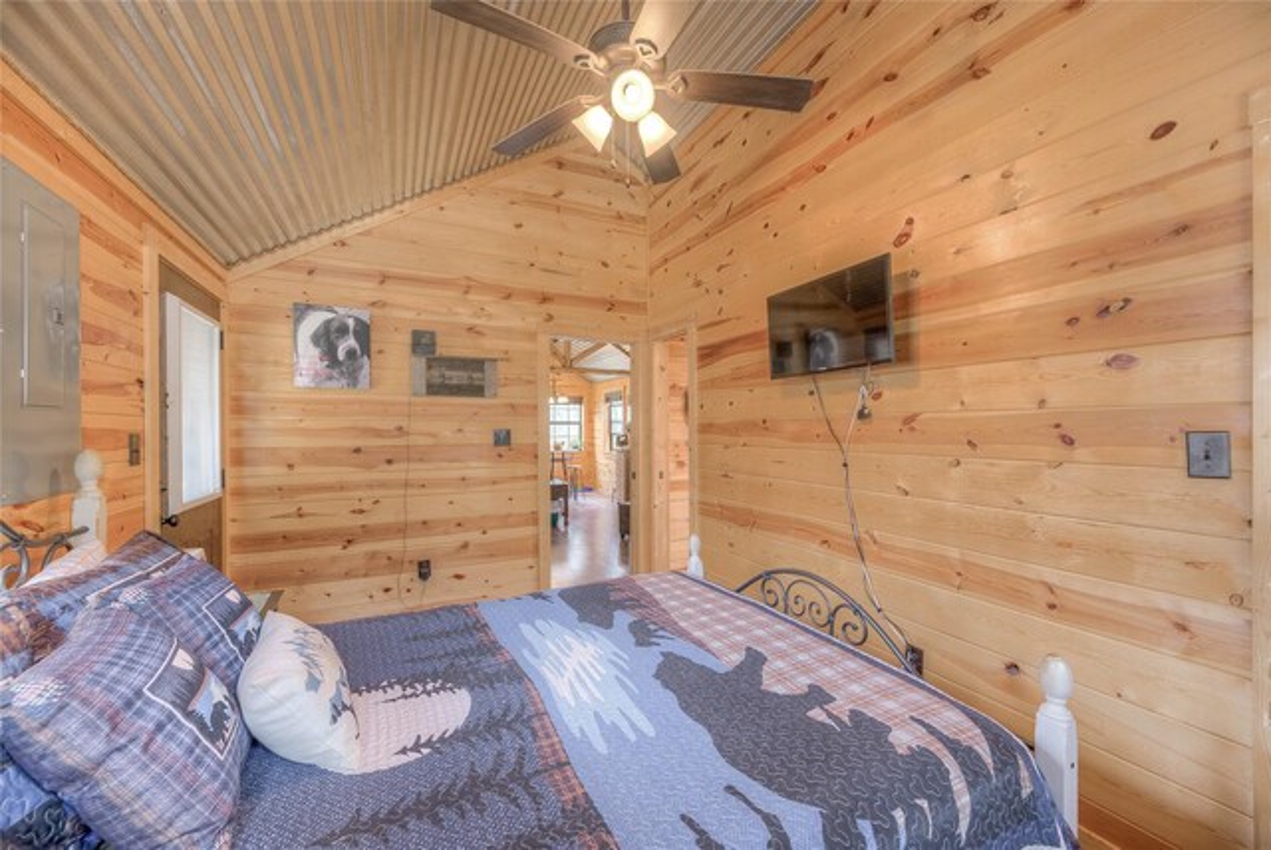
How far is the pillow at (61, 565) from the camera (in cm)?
130.7
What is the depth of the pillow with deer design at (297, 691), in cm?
110.3
